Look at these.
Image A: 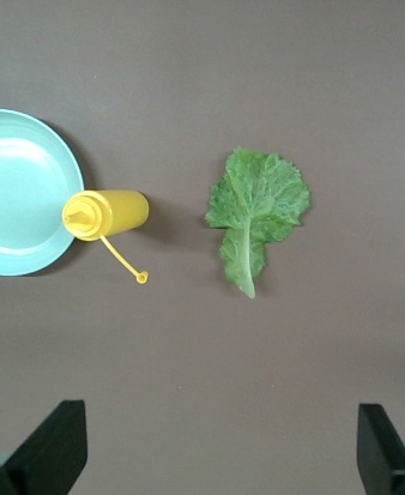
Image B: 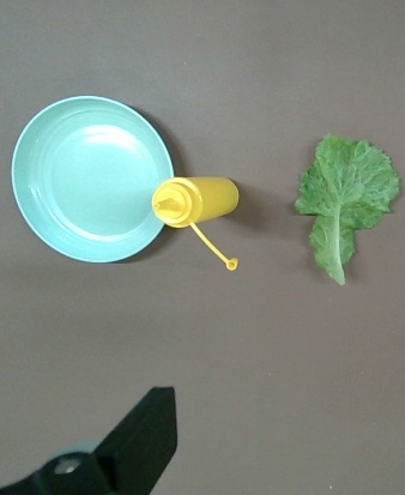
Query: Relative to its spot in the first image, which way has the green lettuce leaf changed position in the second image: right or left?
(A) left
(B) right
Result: B
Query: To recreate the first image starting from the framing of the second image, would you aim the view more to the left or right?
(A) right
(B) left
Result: A
